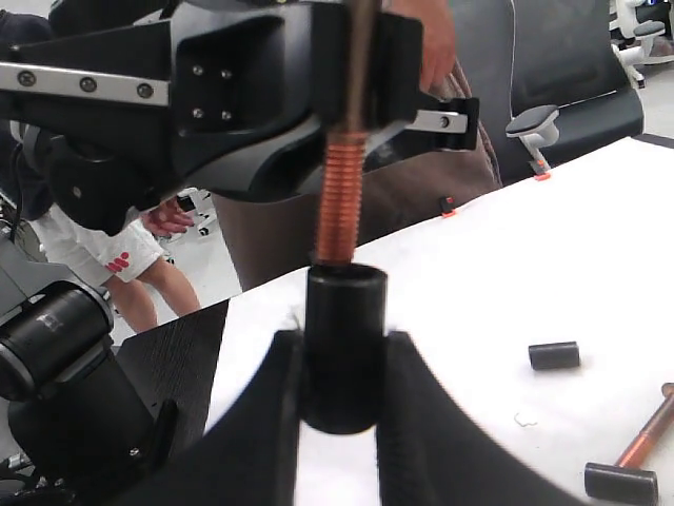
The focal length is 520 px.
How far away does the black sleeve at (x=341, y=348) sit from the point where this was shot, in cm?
10.2 cm
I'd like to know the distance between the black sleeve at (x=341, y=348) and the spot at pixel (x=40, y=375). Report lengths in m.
0.402 m
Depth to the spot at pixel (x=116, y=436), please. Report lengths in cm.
45.8 cm
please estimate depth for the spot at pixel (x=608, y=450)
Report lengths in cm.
30.9 cm
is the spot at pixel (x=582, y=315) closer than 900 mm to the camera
yes
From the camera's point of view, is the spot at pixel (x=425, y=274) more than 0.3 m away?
yes
